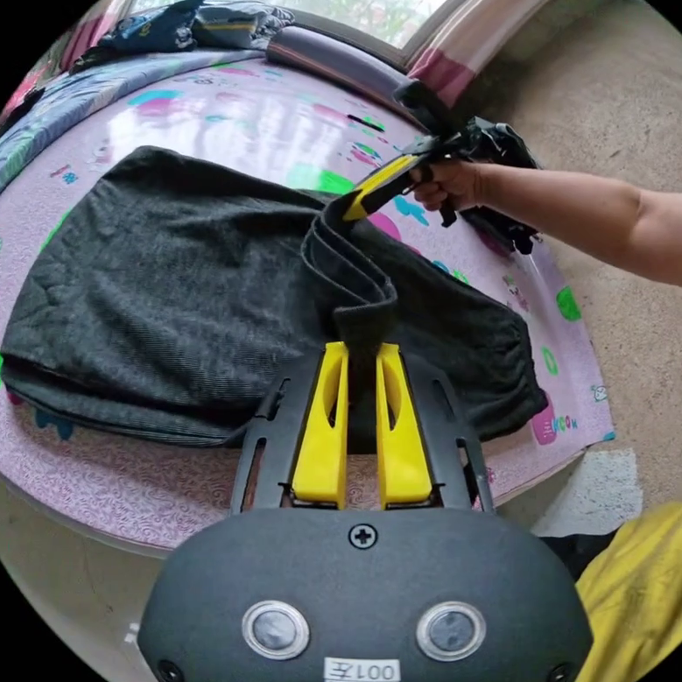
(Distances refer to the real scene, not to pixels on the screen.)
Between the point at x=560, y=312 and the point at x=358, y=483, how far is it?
885 mm
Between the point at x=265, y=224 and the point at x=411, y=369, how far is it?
204 mm
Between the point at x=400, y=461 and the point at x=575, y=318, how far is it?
912 mm
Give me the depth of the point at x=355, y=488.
182 mm
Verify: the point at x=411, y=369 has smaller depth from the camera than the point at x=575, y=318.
yes
